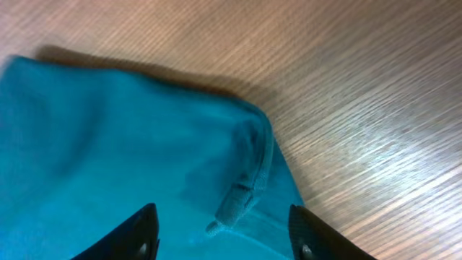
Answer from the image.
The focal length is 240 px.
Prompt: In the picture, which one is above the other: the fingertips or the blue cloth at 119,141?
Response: the blue cloth at 119,141

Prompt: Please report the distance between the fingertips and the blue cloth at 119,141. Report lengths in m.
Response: 0.096

